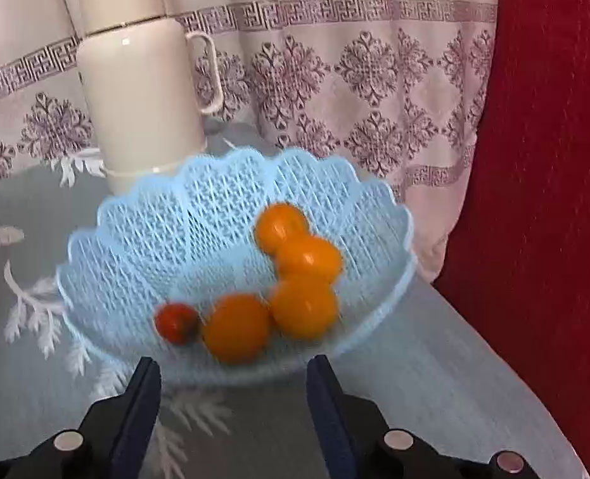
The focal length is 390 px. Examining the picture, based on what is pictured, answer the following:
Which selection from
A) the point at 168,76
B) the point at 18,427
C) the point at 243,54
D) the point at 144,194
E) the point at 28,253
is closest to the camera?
the point at 18,427

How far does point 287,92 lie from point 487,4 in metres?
0.646

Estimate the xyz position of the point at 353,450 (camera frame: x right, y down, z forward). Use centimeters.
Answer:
(1.4, 4.4, 7.4)

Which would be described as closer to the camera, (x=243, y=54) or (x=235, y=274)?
(x=235, y=274)

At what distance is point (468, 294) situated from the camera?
1.062 metres

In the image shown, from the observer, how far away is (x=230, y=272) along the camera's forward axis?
0.274m

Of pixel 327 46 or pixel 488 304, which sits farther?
pixel 488 304

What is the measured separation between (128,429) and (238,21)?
0.646m

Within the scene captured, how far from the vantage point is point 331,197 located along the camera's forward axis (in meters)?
0.289

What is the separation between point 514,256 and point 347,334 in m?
0.902

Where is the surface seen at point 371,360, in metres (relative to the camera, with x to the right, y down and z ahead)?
(0.043, 0.065, 0.203)

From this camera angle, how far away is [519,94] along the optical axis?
2.656ft

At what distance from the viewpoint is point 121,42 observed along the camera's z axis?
1.019 feet

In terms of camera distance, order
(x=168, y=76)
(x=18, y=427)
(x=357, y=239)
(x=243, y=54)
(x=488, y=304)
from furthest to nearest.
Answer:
1. (x=488, y=304)
2. (x=243, y=54)
3. (x=168, y=76)
4. (x=357, y=239)
5. (x=18, y=427)

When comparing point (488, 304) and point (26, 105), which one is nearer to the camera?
point (26, 105)

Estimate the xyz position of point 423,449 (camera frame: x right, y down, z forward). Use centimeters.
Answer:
(2.9, 4.4, 7.2)

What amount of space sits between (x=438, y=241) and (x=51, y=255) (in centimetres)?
96.3

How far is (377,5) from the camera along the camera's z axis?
2.035 feet

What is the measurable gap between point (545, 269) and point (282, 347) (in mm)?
861

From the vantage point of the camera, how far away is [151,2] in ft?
1.033

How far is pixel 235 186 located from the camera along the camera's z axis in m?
0.312

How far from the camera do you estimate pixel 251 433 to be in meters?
0.172

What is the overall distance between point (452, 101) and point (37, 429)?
0.928m
